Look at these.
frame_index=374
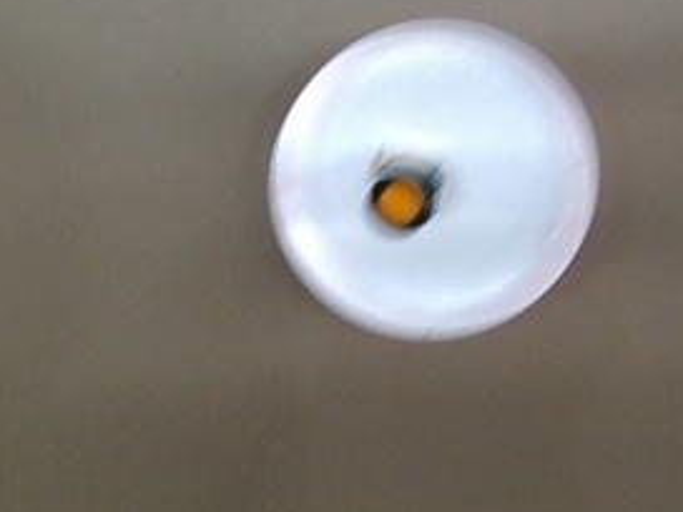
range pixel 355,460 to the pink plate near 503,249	6.9 inches
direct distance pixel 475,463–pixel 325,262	6.7 inches
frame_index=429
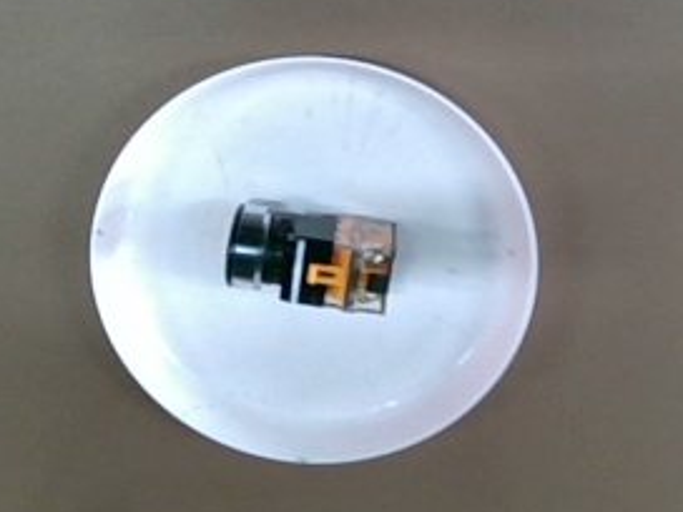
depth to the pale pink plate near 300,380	17.7 inches
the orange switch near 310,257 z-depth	15.4 inches
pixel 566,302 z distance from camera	17.0 inches
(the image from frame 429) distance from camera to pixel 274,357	17.5 inches
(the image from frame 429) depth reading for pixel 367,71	15.0 inches
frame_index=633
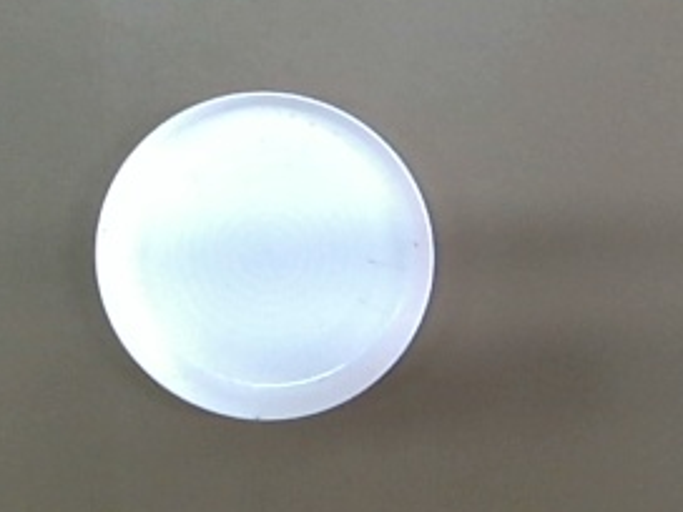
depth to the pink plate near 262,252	22.1 inches
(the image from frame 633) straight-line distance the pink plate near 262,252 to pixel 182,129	3.2 inches
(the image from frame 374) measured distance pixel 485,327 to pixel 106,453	10.5 inches
